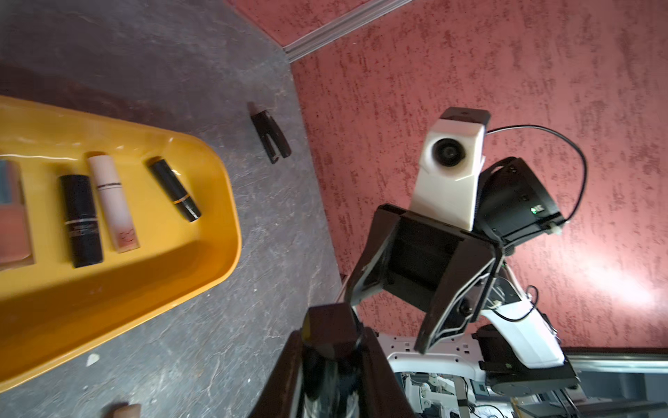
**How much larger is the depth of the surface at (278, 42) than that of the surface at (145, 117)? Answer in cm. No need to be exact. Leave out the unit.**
42

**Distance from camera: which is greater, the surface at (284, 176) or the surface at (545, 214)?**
surface at (284, 176)

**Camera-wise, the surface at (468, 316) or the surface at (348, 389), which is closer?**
surface at (348, 389)

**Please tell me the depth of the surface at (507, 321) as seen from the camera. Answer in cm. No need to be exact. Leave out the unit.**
30

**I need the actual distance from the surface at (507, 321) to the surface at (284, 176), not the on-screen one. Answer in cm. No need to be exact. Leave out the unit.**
49

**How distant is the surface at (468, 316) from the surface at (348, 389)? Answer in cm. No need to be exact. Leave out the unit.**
13

